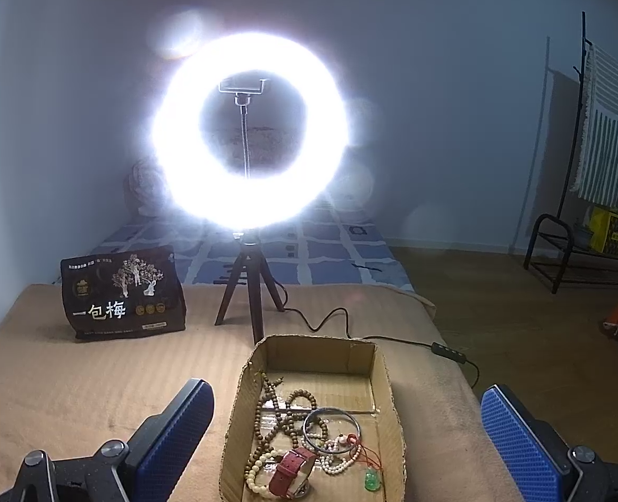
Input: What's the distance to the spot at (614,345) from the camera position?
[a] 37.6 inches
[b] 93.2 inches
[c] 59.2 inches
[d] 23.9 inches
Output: a
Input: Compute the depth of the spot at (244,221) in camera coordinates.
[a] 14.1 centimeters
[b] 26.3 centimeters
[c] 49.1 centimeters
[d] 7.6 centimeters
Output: c
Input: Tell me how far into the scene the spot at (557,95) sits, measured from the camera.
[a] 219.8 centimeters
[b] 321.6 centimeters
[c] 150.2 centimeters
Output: c
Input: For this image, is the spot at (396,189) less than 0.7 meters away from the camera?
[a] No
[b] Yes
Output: a
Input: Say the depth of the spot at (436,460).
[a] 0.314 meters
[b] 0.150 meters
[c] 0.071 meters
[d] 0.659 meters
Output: a
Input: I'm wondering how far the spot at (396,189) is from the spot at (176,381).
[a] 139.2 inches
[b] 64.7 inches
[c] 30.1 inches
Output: b
